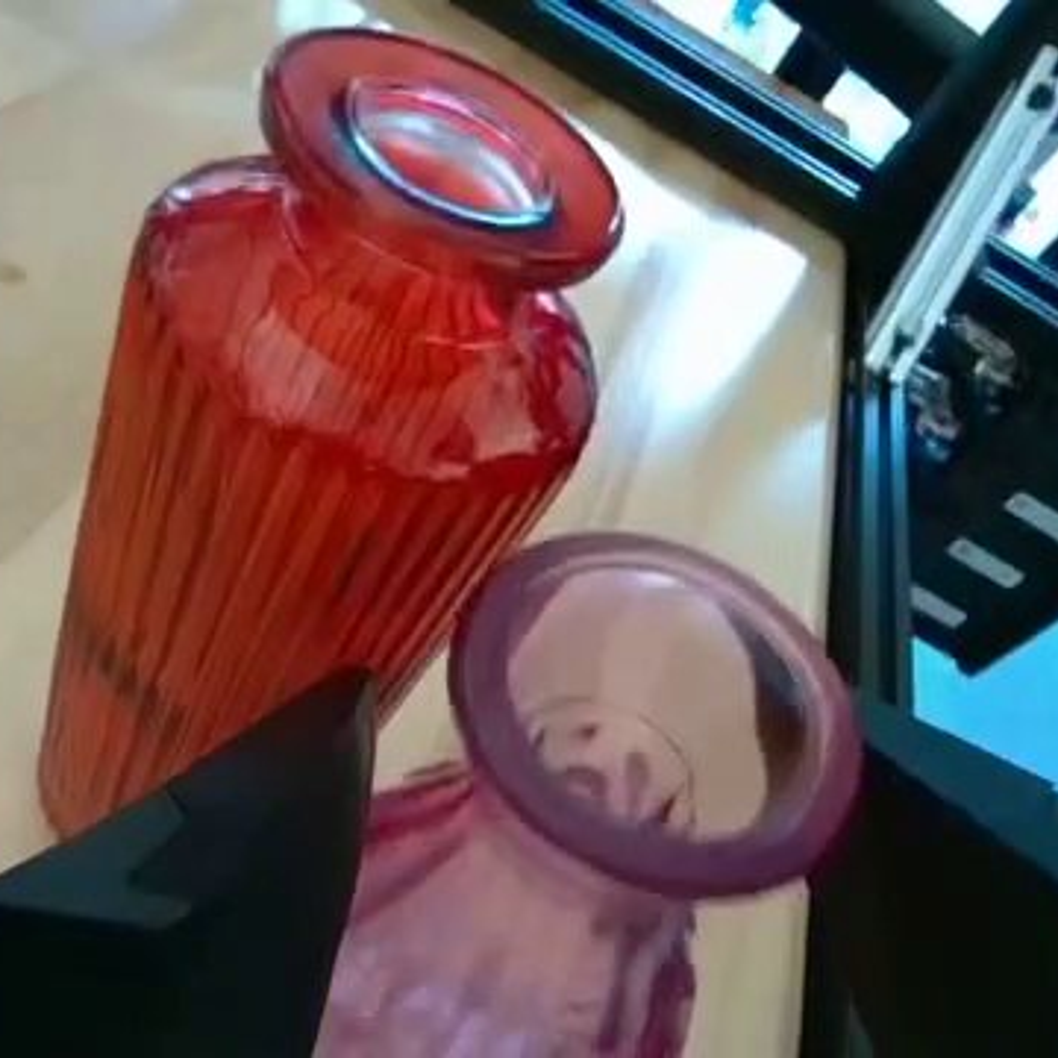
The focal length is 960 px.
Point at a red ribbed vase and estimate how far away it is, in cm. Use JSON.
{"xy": [315, 468], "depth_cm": 8.5}
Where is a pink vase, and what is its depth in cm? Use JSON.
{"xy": [650, 721], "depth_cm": 8.5}
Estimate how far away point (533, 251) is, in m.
0.078
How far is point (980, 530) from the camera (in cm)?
54.8
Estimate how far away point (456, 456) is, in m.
0.086
